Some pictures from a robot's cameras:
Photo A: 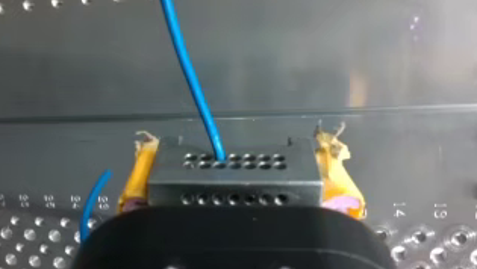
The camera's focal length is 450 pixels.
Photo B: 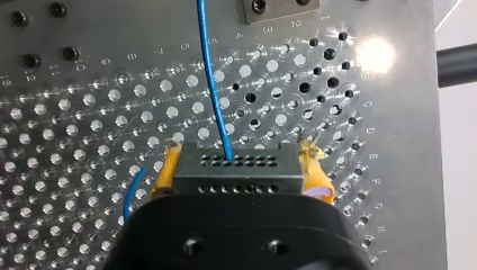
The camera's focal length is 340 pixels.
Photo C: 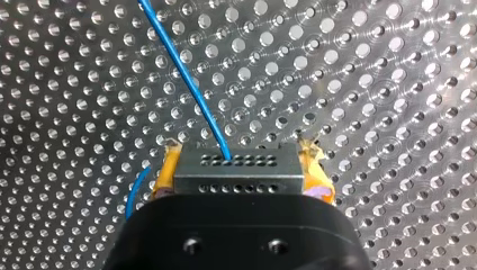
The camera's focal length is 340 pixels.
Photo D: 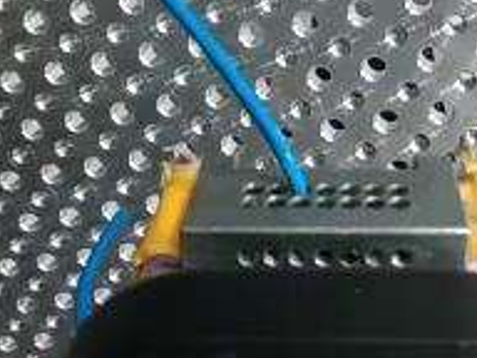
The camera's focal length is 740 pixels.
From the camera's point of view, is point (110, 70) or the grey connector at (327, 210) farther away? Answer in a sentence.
In this photo, of the grey connector at (327, 210) and point (110, 70), the more distant one is point (110, 70).
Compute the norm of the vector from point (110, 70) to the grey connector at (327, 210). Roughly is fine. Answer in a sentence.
The Euclidean distance from point (110, 70) to the grey connector at (327, 210) measures 19 cm.
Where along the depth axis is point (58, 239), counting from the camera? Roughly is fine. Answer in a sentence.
Seen from the camera, point (58, 239) lies at a depth of 33 cm.
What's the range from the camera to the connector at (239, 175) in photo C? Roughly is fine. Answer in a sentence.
The connector at (239, 175) in photo C has a depth from the camera of 11 cm.
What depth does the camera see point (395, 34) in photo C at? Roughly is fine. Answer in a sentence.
The distance between the lens and point (395, 34) in photo C is 21 cm.
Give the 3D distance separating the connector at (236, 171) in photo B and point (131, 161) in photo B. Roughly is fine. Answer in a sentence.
The real-world distance between the connector at (236, 171) in photo B and point (131, 161) in photo B is approximately 18 cm.
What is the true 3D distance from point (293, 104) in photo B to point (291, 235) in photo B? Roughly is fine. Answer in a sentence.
The Euclidean distance from point (293, 104) in photo B to point (291, 235) in photo B measures 19 cm.
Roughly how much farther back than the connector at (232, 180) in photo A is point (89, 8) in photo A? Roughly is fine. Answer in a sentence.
The distance from the camera to point (89, 8) in photo A exceeds that to the connector at (232, 180) in photo A by 16 cm.
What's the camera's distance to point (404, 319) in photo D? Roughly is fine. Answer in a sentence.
From the look of it, point (404, 319) in photo D is 8 cm from the camera.
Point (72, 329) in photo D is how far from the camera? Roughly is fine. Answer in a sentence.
From the lens, point (72, 329) in photo D is about 35 cm away.
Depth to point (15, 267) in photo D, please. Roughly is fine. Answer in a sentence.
The photo places point (15, 267) in photo D at a depth of 35 cm.
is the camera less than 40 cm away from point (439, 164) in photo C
yes
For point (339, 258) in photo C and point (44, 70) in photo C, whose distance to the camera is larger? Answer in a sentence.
Between point (339, 258) in photo C and point (44, 70) in photo C, the more distant from the lens is point (44, 70) in photo C.
